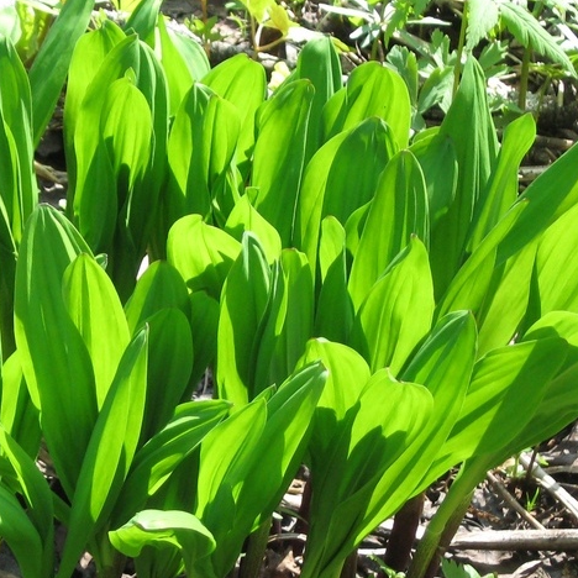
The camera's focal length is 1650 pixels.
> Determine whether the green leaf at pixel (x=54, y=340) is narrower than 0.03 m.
No
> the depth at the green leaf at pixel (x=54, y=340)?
Roughly 0.756 m.
